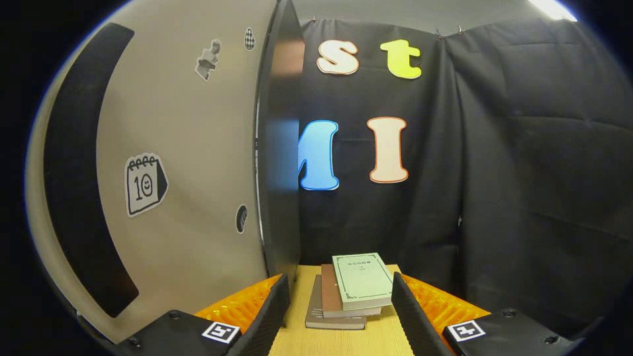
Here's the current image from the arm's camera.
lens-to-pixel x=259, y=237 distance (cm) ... 36.7
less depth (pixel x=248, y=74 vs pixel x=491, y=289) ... pixel x=248, y=74
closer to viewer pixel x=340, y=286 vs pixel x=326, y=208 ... pixel x=340, y=286
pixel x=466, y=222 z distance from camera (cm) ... 68.2
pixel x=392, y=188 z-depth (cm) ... 85.4
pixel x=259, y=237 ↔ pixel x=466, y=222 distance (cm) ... 77.8
